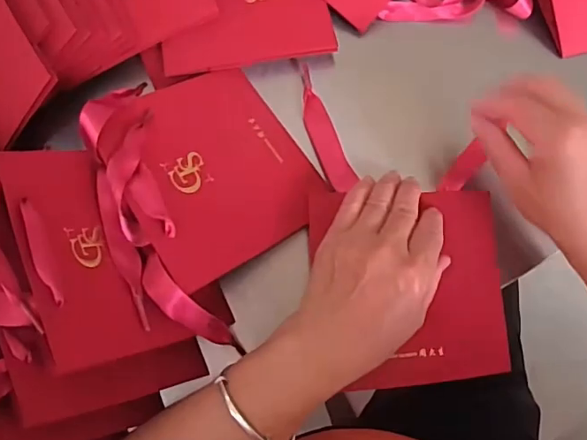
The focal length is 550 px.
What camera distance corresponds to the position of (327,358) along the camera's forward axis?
1.046ft

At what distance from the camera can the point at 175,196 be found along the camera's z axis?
34.9 cm

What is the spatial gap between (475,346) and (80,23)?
0.367m

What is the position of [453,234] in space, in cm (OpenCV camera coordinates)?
(11.3, 1.1, 37.7)

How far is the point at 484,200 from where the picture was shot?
0.385 meters

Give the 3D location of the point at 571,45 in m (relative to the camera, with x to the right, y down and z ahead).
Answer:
(0.253, -0.158, 0.433)

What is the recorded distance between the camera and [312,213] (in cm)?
37.8

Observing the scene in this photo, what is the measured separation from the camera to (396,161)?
45.6cm

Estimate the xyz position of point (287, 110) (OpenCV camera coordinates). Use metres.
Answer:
(-0.005, -0.083, 0.413)

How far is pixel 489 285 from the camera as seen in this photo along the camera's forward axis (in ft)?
1.222

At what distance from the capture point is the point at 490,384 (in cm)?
54.9

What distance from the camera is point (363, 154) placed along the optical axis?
17.70 inches

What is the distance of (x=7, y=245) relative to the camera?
0.912 ft
